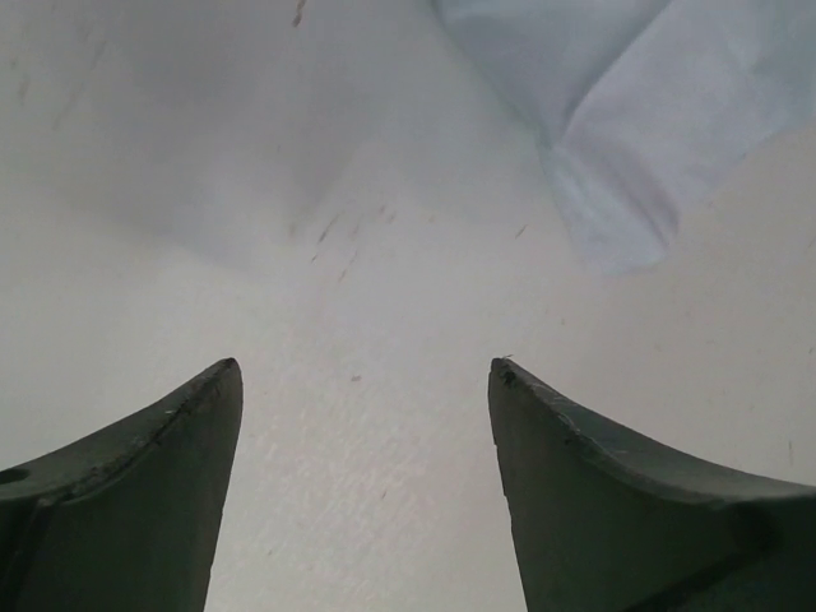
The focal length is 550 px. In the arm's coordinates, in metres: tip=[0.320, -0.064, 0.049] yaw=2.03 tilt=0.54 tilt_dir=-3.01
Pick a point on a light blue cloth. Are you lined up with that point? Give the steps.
Light blue cloth: pixel (643, 115)
Spot straight below the gripper: (342, 318)
Gap right in the image ~ 0.095 m
Gap up in the image ~ 0.064 m
Image right, in the arm's axes = (cos(yaw), sin(yaw)) = (cos(2.03), sin(2.03)) = (-0.443, 0.896)
Image up, in the arm's axes = (-sin(yaw), cos(yaw)) = (-0.896, -0.443)
Move = gap right * image right + gap up * image up = 0.095 * (-0.443, 0.896) + 0.064 * (-0.896, -0.443) = (-0.099, 0.057) m
New position = tip + move = (0.320, -0.064) + (-0.099, 0.057) = (0.221, -0.007) m
Length of the move = sqrt((-0.099)**2 + 0.057**2) = 0.114 m
Lined up (within 0.02 m)? 0.114 >= 0.02, so no
